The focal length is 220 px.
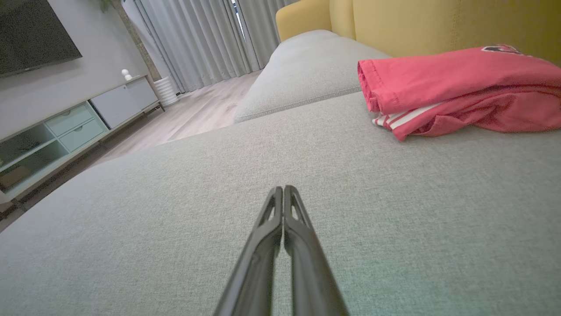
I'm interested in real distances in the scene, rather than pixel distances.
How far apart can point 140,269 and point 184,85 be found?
4178 millimetres

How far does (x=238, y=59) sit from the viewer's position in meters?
3.431

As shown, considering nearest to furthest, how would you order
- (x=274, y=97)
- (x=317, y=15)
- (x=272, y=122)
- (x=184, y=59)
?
(x=272, y=122)
(x=274, y=97)
(x=317, y=15)
(x=184, y=59)

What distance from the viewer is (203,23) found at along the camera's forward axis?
10.458ft

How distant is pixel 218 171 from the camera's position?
291mm

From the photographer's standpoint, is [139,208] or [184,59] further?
[184,59]

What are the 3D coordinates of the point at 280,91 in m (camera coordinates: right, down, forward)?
(0.000, -0.250, 0.647)

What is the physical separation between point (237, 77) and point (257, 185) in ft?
11.922

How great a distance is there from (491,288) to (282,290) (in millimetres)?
129

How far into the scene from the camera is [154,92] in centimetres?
278.9

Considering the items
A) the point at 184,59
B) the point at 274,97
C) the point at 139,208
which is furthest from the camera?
the point at 184,59

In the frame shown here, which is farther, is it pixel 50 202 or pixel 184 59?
pixel 184 59

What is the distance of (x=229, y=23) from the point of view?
3161 millimetres

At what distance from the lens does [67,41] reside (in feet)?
6.640

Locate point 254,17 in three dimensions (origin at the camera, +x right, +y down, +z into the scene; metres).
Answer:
(-0.376, -2.293, 3.095)

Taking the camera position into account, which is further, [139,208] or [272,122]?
[272,122]

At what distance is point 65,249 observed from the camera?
263 mm

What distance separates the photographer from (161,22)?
3.206 m

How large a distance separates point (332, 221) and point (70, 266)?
0.297 meters

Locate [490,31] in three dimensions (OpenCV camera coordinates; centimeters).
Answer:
(44.4, -30.4, 42.7)

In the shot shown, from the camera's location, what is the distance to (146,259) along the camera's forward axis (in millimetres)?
211

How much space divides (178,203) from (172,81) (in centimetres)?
419.3

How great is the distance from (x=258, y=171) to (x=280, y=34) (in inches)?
108.27
